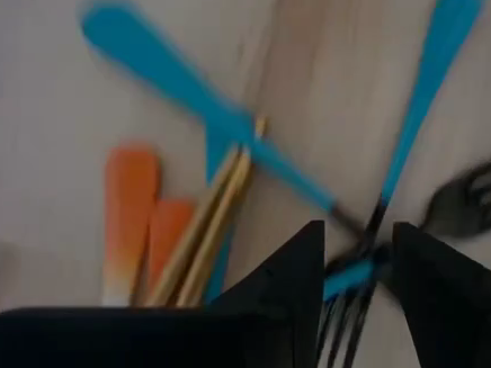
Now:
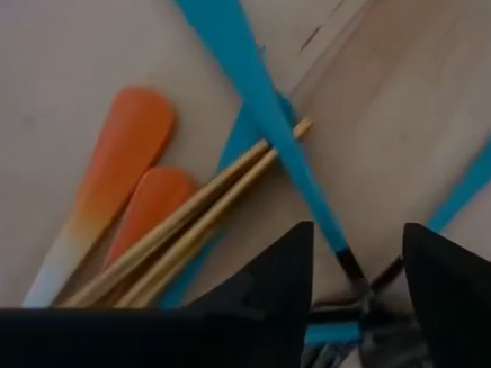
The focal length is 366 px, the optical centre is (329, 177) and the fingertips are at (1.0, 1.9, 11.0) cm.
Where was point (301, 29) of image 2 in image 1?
[230, 49]
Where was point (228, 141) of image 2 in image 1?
[207, 158]
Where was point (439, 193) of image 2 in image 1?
[390, 135]
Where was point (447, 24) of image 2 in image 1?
[342, 0]
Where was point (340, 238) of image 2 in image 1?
[325, 198]
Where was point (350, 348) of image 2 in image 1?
[369, 283]
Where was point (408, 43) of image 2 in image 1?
[319, 26]
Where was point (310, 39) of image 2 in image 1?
[242, 53]
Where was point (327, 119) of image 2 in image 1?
[279, 111]
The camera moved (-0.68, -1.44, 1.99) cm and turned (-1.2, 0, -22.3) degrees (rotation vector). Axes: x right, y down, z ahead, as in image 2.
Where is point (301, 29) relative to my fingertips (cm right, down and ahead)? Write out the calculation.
In image 1: (230, 49)
Lens distortion: small
With the camera's turn undone = (230, 49) rotated by (1.2, 0, 22.3) degrees = (287, 12)
Disparity in y = 12 - 29 = -17 px
Pixels from centre = 12 - 177 = -165 px
Depth = (focal length * move down - pixels from centre * move ahead) / disparity = (366 * (-1.44) - (-165) * 1.99) / (-17) = (-527.04 - (-328.35)) / (-17) = -198.69 / (-17) = 11.7 cm
Right of the camera = (x - centre x) * depth / focal length = (301 - 329) * 11.7 / 366 = -0.9 cm
Down from the camera = (y - centre y) * depth / focal length = (29 - 177) * 11.7 / 366 = -4.7 cm
From the fingertips = (right, down, depth) - fingertips = (-0.9, -4.7, 11.7) - (1.0, 1.9, 11.0) = (-1.9, -6.6, 0.7) cm
Would the fingertips close on that exact spot? no
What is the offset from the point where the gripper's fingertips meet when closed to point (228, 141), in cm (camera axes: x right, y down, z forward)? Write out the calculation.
In image 1: (207, 158)
Lens distortion: small
With the camera's turn undone = (207, 158) rotated by (1.2, 0, 22.3) degrees = (225, 105)
Disparity in y = 105 - 141 = -36 px
Pixels from centre = 105 - 177 = -72 px
Depth = (focal length * move down - pixels from centre * move ahead) / disparity = (366 * (-1.44) - (-72) * 1.99) / (-36) = (-527.04 - (-143.28)) / (-36) = -383.76 / (-36) = 10.7 cm
Right of the camera = (x - centre x) * depth / focal length = (228 - 329) * 10.7 / 366 = -3.0 cm
Down from the camera = (y - centre y) * depth / focal length = (141 - 177) * 10.7 / 366 = -1.1 cm
From the fingertips = (right, down, depth) - fingertips = (-3.0, -1.1, 10.7) - (1.0, 1.9, 11.0) = (-4.0, -3.0, -0.3) cm
Would the fingertips close on that exact spot? no
